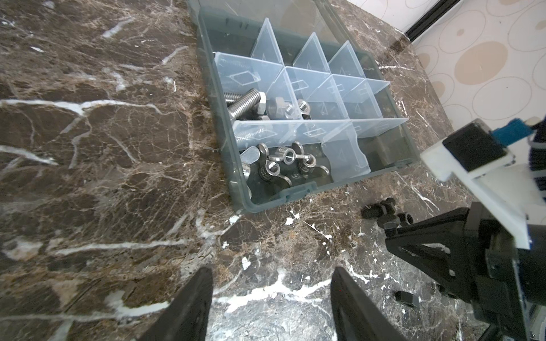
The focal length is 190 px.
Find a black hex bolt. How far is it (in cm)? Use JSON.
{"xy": [382, 209], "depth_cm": 26.6}
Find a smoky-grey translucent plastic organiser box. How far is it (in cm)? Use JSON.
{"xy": [310, 71], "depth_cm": 22.3}
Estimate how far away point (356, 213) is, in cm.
26.5
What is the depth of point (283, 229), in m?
0.21
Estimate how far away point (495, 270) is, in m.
0.14
